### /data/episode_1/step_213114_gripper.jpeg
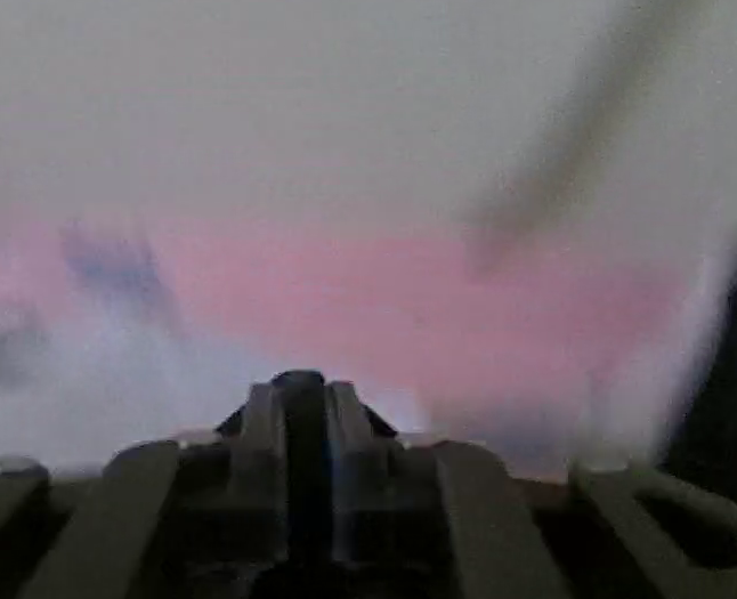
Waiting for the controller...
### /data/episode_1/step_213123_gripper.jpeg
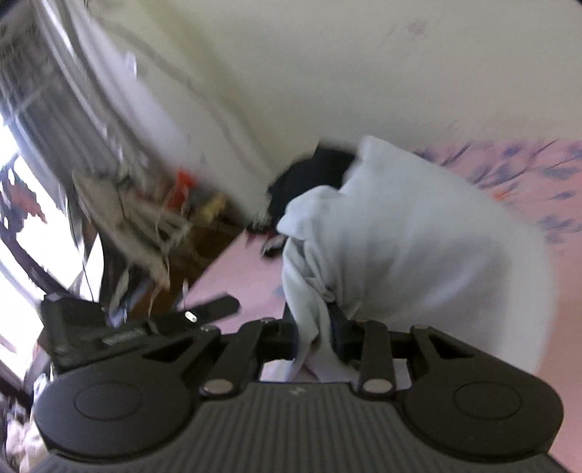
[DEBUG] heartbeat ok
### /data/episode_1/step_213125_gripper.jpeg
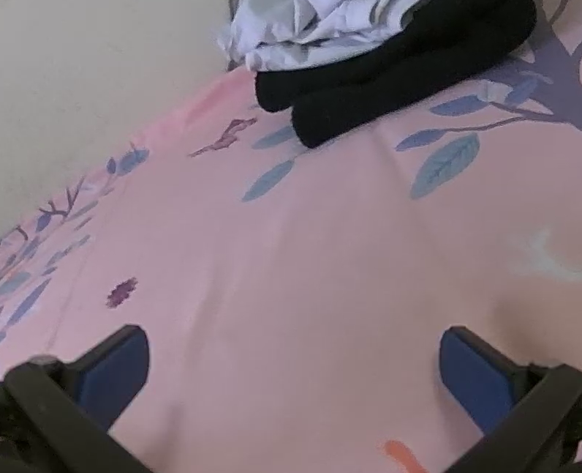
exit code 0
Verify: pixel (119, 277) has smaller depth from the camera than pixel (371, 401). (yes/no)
No.

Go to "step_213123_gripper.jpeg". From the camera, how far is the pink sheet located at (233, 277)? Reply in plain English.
Depth: 19.2 inches.

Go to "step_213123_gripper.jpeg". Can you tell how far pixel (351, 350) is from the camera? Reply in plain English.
3.5 inches, roughly.

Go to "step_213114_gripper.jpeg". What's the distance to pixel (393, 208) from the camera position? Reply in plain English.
The depth is 12.6 inches.

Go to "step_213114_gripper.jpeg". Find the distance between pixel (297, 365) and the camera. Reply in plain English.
Estimated at 12.7 inches.

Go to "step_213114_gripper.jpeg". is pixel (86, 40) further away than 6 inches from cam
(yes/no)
Yes.

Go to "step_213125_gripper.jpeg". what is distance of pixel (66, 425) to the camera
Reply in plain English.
Its depth is about 2.8 inches.

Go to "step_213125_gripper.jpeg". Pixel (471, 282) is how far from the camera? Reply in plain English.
About 7.3 inches from the camera.

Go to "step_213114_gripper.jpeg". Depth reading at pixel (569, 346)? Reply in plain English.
12.1 inches or so.

